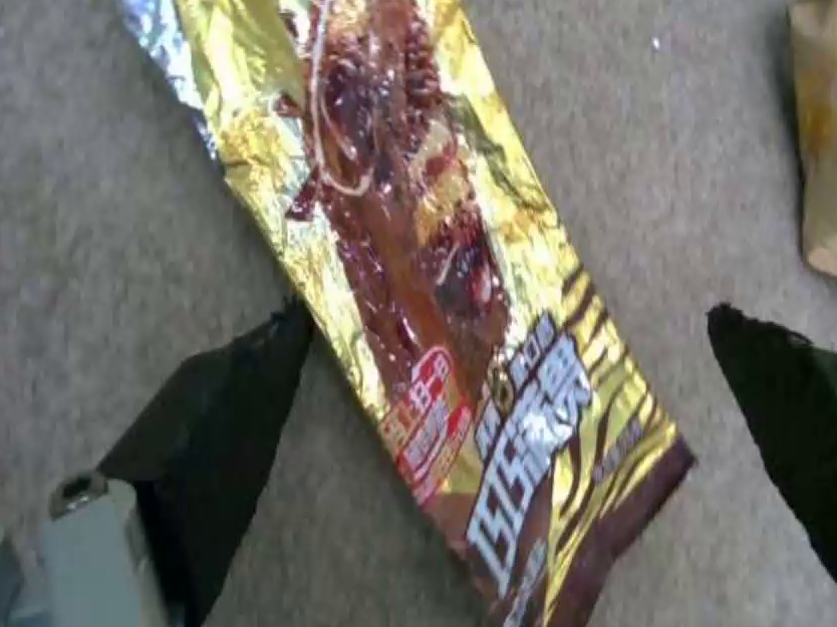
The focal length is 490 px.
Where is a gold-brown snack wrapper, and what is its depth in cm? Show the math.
Position in the image: (333, 78)
Endpoints: (311, 309), (534, 173)
Apparent size = √((534 - 311)² + (309 - 173)²) = 261 px
Physical size ≈ 6.6 cm
Distance from the camera = focal length × physical size / apparent size = 490 × 6.6 / 261 = 12.4 cm
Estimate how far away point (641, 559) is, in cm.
14.9
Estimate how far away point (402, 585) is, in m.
0.13
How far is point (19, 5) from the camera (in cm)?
11.4
